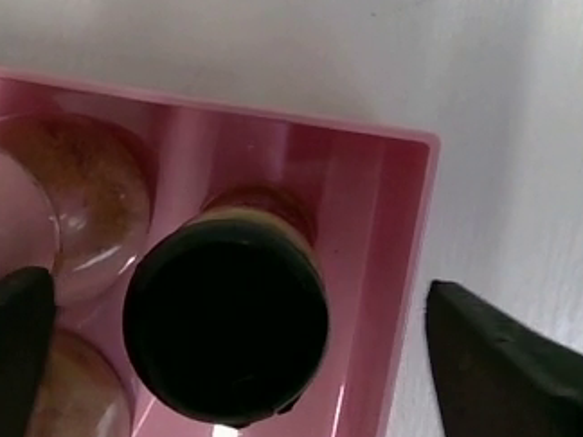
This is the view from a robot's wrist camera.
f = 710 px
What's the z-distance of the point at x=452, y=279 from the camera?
The depth is 246mm.
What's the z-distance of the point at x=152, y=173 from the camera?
The depth is 240mm.
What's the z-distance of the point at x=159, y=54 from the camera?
The depth is 237mm.
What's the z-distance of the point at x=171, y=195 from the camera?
The depth is 240mm.
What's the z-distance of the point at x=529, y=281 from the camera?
The depth is 246mm.
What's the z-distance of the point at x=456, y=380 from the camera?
The depth is 127mm.
